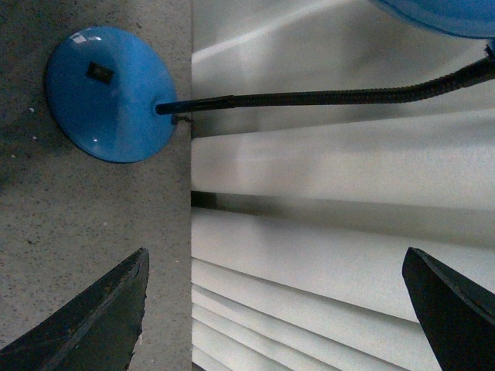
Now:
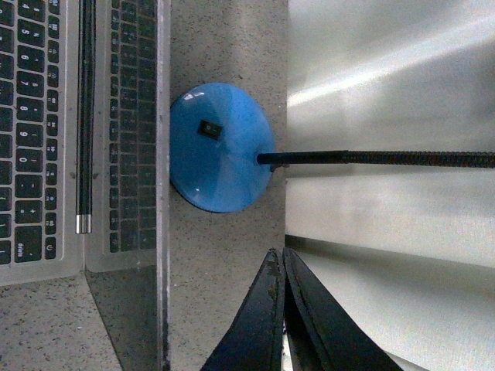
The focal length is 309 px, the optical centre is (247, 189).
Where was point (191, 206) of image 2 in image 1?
[86, 155]
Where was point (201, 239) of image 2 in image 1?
[98, 189]
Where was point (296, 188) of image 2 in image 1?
[202, 145]
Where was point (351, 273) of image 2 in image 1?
[249, 219]
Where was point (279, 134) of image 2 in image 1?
[183, 89]
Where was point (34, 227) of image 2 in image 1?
out of view
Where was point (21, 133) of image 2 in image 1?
out of view
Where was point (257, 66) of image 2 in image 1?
[159, 17]
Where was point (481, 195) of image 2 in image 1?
[344, 135]
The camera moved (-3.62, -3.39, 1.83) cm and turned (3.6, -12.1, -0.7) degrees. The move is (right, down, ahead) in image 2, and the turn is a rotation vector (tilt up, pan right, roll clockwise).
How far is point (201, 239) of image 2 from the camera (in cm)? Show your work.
Match in image 1: (98, 189)
Lens distortion: small
Corrected for the turn = (98, 189) rotated by (-3.6, 12.1, 0.7) degrees = (172, 206)
Parallax in y = 206 − 239 = -33 px
Pixels from centre = 206 − 189 = 17 px
Depth = (focal length × move down − pixels from centre × move ahead) ÷ parallax = (309 × (-3.39) − 17 × 1.83) ÷ (-33) = (-1047.51 − 31.11) ÷ (-33) = -1078.62 ÷ (-33) = 32.7 cm
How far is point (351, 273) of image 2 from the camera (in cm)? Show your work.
Match in image 1: (249, 219)
Lens distortion: small
Corrected for the turn = (249, 219) rotated by (-3.6, 12.1, 0.7) degrees = (315, 240)
Parallax in x = 315 − 351 = -36 px
Pixels from centre = 315 − 247 = 68 px
Depth = (focal length × move right − pixels from centre × move ahead) ÷ parallax = (309 × (-3.62) − 68 × 1.83) ÷ (-36) = (-1118.58 − 124.44) ÷ (-36) = -1243.02 ÷ (-36) = 34.5 cm
